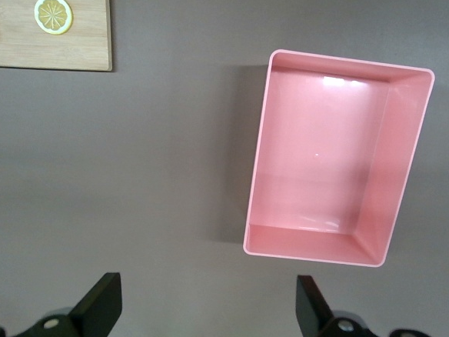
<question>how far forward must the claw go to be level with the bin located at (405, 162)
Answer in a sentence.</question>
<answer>I'd say 30.8 cm.</answer>
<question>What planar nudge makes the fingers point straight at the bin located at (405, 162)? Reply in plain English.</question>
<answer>29.0 cm right and 3.9 cm up in the end effector's frame.</answer>
